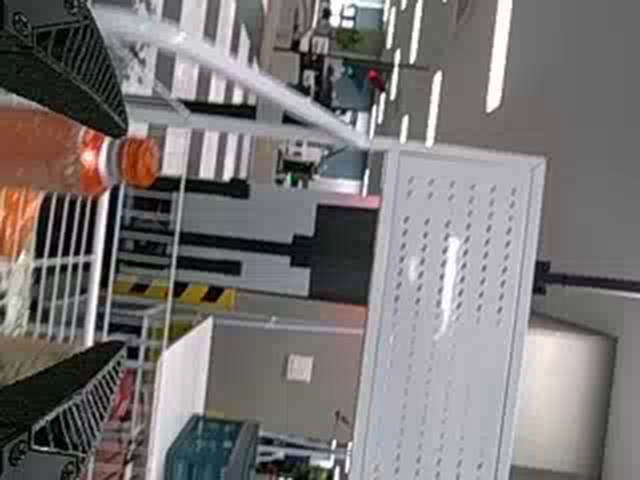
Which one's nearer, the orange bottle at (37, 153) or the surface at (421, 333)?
The orange bottle at (37, 153)
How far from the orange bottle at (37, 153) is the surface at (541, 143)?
3.53 m
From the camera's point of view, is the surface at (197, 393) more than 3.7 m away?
No
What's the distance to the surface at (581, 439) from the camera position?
2.17 m
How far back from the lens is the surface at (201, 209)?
2.22 m
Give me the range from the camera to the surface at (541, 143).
3.25 m
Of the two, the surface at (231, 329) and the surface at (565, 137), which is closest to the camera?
The surface at (231, 329)
